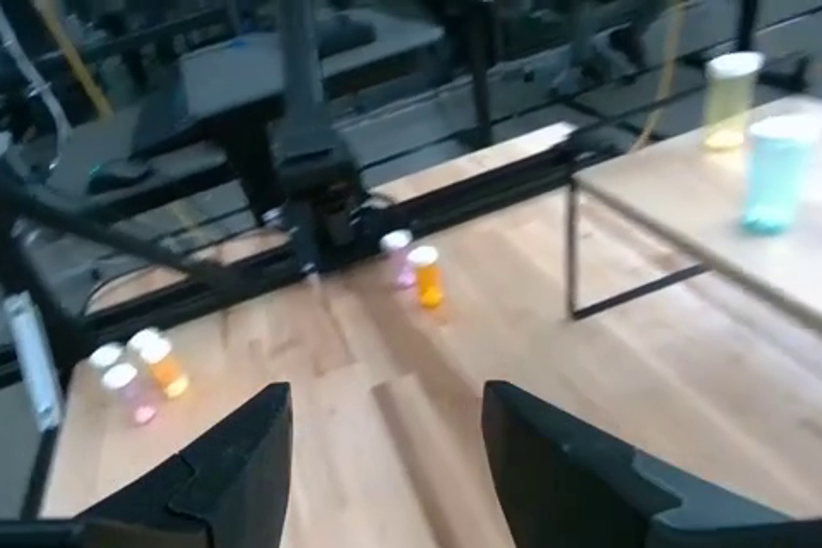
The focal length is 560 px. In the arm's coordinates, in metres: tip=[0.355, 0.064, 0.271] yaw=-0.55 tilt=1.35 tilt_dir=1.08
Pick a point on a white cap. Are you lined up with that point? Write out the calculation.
White cap: at (733, 65)
Going straight down, the gripper lands: below the image
Offset right in the image ≈ 0.247 m
Offset up in the image ≈ 0.325 m
Image right, in the arm's axes = (cos(yaw), sin(yaw)) = (cos(-0.55), sin(-0.55)) = (0.853, -0.523)
Image up, in the arm's axes = (-sin(yaw), cos(yaw)) = (0.523, 0.853)
Move = offset right · image right + offset up · image up = 0.247 · (0.853, -0.523) + 0.325 · (0.523, 0.853) = (0.381, 0.148) m
Target = tip + move = (0.355, 0.064) + (0.381, 0.148) = (0.736, 0.212) m
Length of the move = √(0.381² + 0.148²) = 0.409 m
Lined up (within 0.02 m)? 0.409 ≥ 0.02, so no
